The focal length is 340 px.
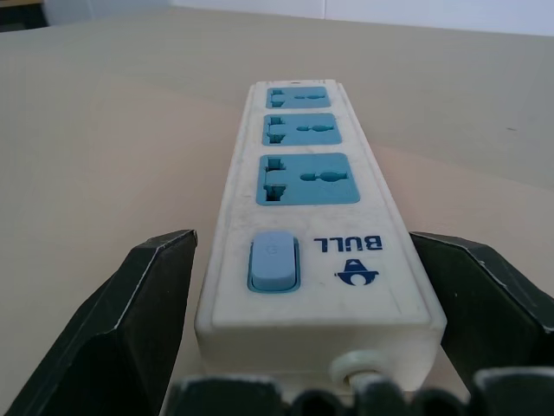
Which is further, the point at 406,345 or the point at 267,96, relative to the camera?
the point at 267,96

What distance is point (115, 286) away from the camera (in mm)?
63

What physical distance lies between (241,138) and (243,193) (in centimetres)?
4.3

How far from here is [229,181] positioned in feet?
0.381

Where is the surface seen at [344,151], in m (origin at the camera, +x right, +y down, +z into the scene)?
(0.027, -0.022, 0.131)

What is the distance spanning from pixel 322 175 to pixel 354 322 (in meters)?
0.060

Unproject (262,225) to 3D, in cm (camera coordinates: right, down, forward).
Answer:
(-0.3, 0.5, 9.5)

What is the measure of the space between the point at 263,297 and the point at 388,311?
27mm

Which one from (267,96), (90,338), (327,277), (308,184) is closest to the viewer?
(90,338)

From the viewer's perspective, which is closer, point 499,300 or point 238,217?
point 499,300

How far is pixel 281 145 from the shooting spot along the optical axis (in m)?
0.136

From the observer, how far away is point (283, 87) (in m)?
0.192

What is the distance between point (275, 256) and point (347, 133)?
8.2 centimetres

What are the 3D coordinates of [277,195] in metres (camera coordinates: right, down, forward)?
(0.002, -0.004, 0.114)

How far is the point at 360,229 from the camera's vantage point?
9.2 cm

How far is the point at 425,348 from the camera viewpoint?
0.239 feet

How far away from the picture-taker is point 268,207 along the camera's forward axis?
0.102m

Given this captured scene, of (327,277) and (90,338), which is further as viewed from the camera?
(327,277)

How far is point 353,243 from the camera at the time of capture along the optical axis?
0.287ft

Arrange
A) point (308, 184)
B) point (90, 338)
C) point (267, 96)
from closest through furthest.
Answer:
1. point (90, 338)
2. point (308, 184)
3. point (267, 96)

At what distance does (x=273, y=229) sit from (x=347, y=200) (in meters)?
0.026

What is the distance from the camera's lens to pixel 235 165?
0.411ft
